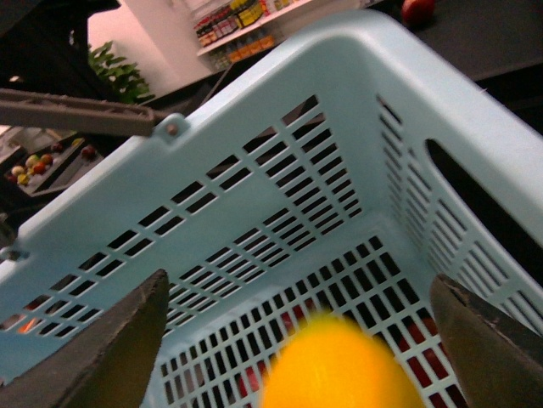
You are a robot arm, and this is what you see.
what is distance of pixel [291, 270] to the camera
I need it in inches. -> 13.4 in
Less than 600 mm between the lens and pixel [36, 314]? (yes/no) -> yes
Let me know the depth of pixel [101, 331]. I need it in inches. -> 2.8 in
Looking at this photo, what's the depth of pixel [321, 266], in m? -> 0.332 m
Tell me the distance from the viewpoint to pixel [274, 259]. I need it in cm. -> 33.1 cm
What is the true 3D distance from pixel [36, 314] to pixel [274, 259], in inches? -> 7.8 in
